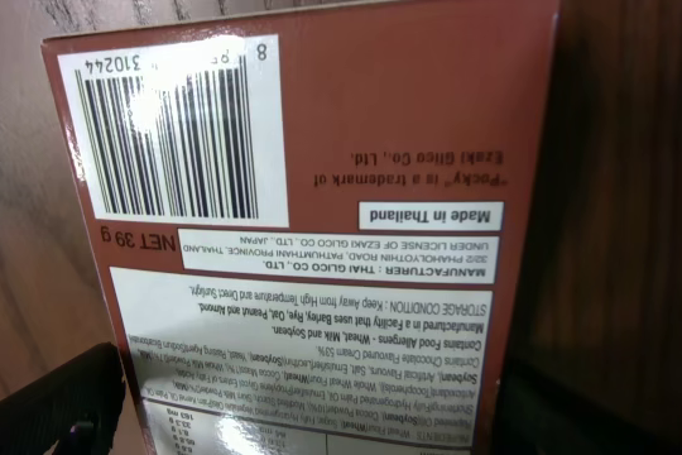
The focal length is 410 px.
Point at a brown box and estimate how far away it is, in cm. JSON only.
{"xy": [302, 143], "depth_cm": 6.2}
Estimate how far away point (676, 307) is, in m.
0.080
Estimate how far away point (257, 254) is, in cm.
7.1
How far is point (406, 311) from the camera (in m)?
0.068
